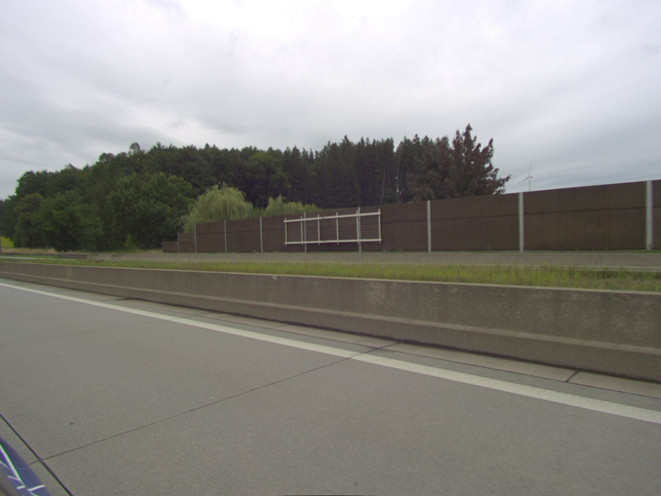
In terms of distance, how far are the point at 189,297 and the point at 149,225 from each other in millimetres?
63067

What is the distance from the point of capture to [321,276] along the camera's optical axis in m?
8.13

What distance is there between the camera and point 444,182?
30910 mm

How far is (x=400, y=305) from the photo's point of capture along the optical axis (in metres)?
6.86

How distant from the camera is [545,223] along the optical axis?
23.4m

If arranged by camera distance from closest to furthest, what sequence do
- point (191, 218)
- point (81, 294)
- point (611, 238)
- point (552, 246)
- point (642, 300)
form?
1. point (642, 300)
2. point (81, 294)
3. point (611, 238)
4. point (552, 246)
5. point (191, 218)

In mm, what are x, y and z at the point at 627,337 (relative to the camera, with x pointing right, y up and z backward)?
(3471, -1023, -4835)

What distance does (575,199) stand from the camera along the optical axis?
22418mm

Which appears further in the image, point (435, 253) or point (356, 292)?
point (435, 253)

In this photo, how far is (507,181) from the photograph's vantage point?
31.4 meters

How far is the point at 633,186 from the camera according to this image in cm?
2075

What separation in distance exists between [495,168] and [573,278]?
25.8 metres

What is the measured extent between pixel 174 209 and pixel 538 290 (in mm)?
67170

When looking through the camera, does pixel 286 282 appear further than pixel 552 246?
No

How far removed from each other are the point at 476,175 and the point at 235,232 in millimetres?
24451

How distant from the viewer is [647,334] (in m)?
4.71

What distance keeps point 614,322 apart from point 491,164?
3078 cm

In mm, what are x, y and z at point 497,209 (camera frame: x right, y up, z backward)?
(10180, 2255, -25109)

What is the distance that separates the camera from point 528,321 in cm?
550

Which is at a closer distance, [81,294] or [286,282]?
[286,282]

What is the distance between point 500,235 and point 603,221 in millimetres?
5303

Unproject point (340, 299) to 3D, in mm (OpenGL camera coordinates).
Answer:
(179, -933, -7688)

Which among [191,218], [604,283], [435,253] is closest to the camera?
[604,283]
